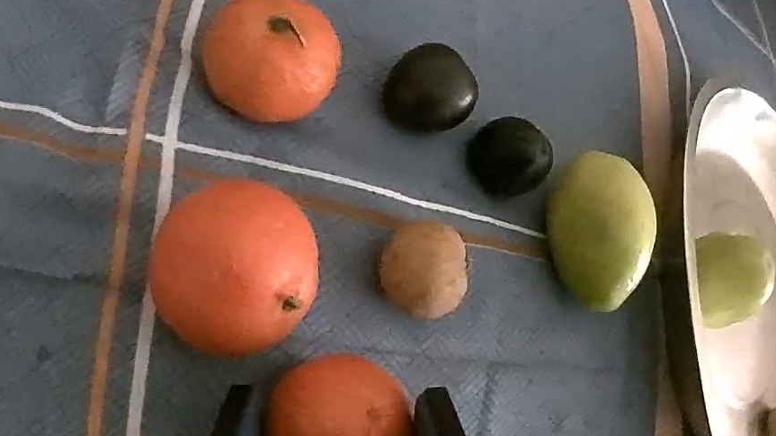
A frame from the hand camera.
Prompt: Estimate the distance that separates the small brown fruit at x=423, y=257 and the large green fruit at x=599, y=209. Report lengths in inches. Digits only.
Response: 2.5

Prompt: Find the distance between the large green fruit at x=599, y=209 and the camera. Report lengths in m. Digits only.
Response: 0.157

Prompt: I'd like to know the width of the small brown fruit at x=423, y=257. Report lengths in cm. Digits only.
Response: 2.3

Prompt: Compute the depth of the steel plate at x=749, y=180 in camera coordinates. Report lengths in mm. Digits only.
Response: 256

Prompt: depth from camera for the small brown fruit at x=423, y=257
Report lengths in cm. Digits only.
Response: 13.8

